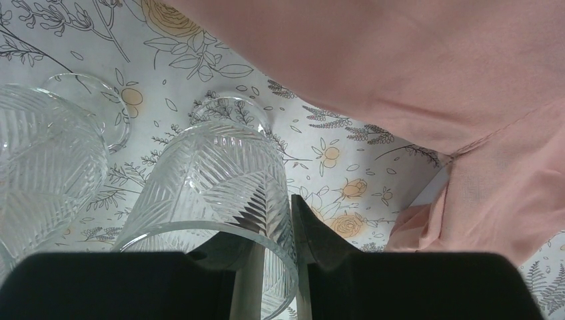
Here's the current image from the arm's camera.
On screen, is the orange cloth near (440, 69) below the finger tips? no
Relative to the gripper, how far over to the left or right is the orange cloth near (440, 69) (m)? right 0.051
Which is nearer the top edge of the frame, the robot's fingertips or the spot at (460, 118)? the spot at (460, 118)
